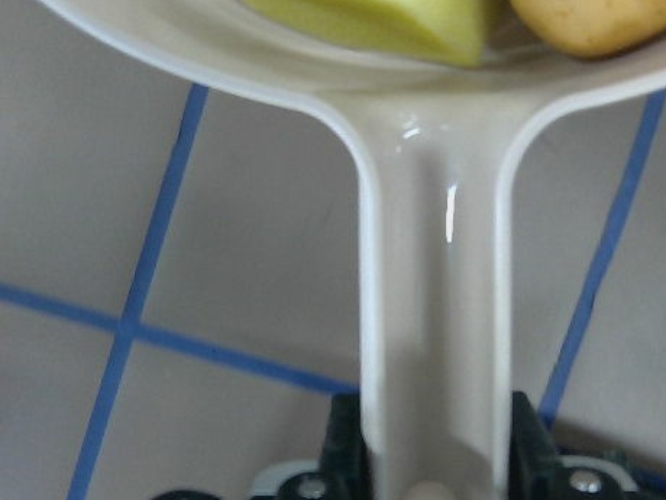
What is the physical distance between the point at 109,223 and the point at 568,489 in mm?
277

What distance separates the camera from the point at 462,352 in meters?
0.132

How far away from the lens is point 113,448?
342 mm

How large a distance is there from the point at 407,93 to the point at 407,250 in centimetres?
3.3

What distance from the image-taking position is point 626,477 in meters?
0.109

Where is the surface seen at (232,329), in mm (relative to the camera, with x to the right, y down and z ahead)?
(-49, 39, 337)

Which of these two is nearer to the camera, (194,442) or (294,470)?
(294,470)

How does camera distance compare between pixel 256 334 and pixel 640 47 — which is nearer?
pixel 640 47

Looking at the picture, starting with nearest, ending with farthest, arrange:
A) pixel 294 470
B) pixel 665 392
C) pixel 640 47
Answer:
pixel 294 470
pixel 640 47
pixel 665 392

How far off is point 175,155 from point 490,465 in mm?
255

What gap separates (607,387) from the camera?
331 mm

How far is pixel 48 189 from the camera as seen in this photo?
33.6 centimetres

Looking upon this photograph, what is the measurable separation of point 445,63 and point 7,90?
9.82 inches

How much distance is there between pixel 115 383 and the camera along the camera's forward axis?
13.91 inches

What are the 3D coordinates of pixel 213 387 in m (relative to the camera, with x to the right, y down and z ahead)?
(-0.059, 0.068, 0.337)

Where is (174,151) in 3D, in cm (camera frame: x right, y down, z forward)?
(-7.8, -4.8, 34.2)

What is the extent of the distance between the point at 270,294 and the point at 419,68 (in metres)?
0.188

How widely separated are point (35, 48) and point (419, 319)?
11.00 inches

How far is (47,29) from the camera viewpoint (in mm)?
343

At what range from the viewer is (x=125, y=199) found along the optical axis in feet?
1.098

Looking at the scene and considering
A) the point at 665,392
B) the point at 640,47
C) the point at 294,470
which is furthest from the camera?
the point at 665,392

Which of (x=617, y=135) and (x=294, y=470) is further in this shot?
(x=617, y=135)

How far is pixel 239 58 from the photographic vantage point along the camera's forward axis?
0.159 m
